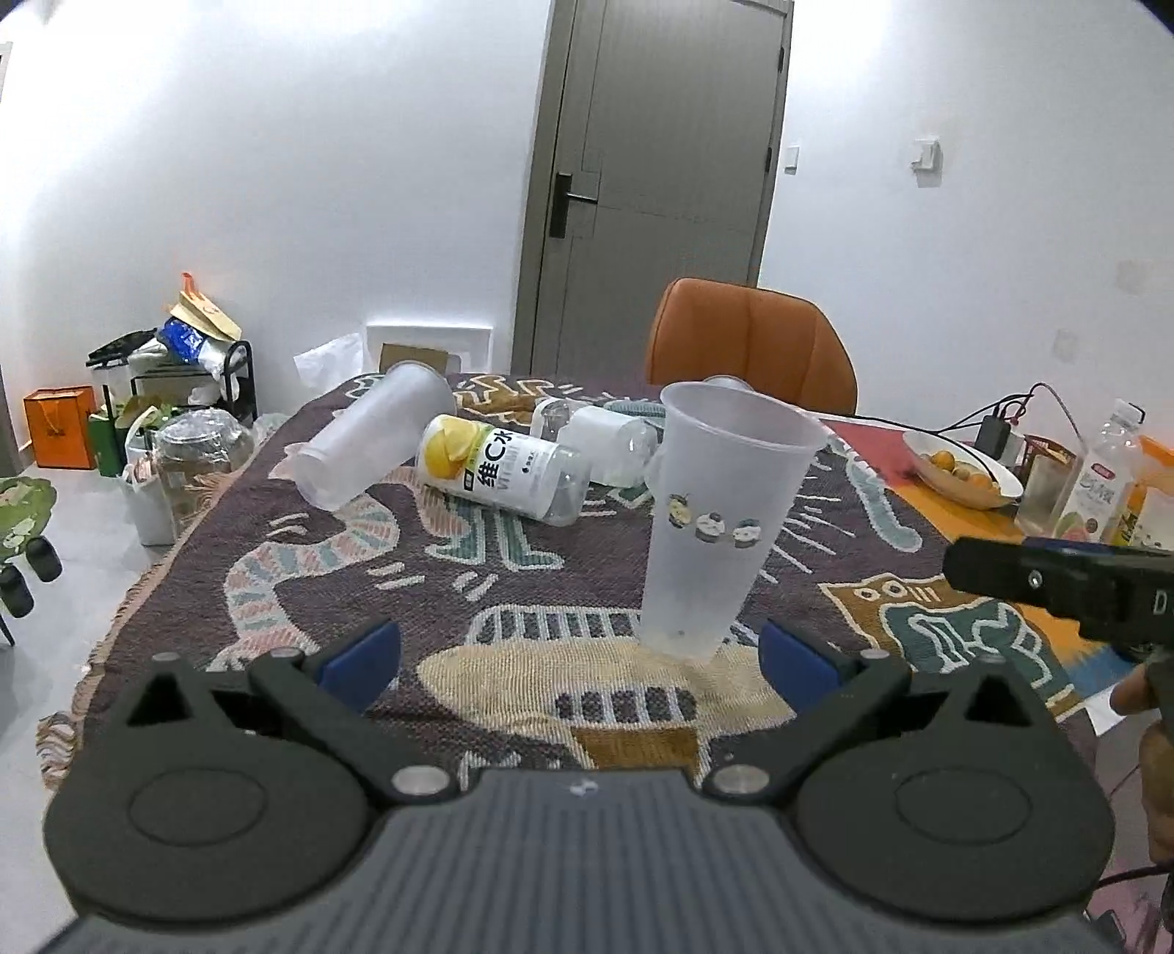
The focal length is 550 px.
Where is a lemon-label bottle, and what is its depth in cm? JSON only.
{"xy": [491, 465], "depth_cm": 39.3}
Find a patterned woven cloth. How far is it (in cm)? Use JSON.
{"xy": [527, 667], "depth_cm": 28.8}
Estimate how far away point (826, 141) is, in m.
1.338
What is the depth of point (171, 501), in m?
1.162
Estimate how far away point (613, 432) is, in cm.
45.2
